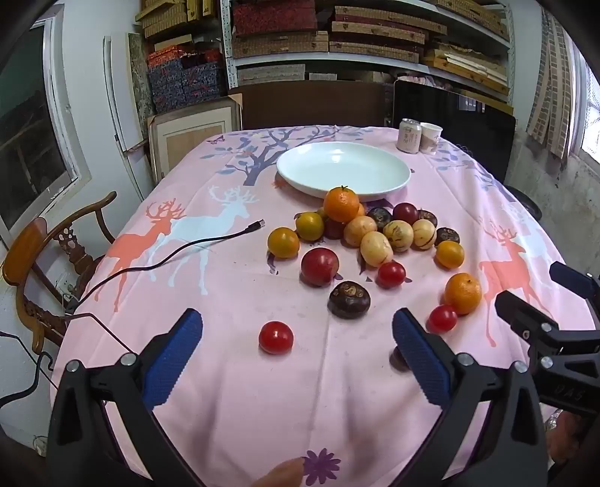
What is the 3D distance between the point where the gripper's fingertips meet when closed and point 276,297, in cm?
11.7

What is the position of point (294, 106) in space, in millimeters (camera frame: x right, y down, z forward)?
(-7, -790, 1126)

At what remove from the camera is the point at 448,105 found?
919mm

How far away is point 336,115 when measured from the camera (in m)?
1.145

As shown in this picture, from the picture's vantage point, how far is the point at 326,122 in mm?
1174

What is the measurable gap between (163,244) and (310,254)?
0.226 m

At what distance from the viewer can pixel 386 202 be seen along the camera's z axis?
36.2cm

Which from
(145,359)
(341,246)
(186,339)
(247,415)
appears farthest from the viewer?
(341,246)

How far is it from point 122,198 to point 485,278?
160.8cm

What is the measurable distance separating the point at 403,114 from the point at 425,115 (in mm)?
135

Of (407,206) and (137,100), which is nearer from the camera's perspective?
(407,206)

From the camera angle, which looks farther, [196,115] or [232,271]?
[196,115]

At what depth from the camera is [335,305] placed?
218 millimetres

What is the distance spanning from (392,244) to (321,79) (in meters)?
1.240

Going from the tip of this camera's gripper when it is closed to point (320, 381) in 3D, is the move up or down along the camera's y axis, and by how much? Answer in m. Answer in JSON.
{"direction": "down", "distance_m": 0.082}

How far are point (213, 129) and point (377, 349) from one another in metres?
1.365

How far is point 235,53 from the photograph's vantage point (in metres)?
0.922

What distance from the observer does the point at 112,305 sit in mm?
224

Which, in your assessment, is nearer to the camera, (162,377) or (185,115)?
(162,377)

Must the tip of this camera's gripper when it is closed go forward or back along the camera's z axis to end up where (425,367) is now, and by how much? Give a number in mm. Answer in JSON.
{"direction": "back", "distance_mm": 61}

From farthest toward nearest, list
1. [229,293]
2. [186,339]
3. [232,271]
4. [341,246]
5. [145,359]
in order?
[341,246]
[232,271]
[229,293]
[186,339]
[145,359]

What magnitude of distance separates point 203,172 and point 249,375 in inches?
17.49

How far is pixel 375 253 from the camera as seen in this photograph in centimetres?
24.8

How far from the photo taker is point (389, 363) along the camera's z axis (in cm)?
18.0

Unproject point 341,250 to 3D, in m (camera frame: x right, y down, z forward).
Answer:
(0.058, 0.004, 0.293)

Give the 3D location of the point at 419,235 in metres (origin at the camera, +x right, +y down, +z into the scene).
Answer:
(0.160, -0.015, 0.270)

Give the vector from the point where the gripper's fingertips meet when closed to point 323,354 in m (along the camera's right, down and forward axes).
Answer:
(0.025, 0.064, 0.064)
